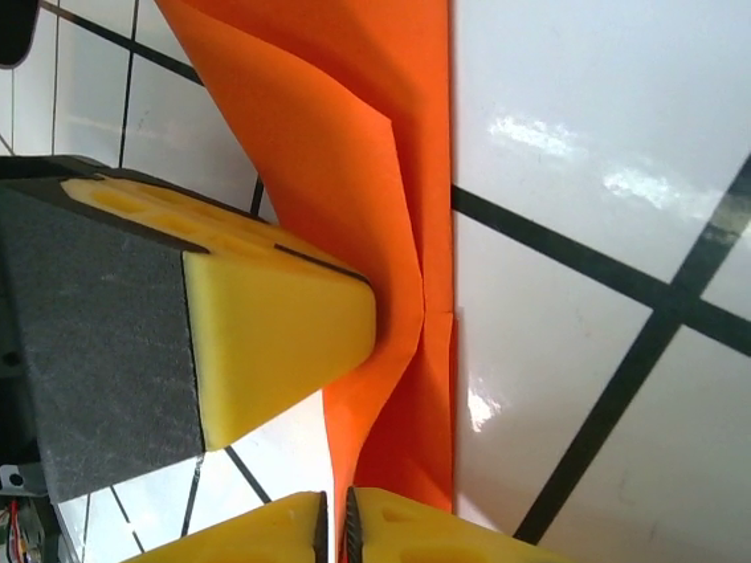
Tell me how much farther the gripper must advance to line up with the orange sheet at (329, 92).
About 4.5 cm.
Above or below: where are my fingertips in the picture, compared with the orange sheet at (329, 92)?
Below.
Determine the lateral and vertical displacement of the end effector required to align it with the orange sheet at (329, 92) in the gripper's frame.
0.2 cm left, then 6.7 cm up.
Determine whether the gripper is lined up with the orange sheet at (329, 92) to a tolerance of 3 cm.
No.
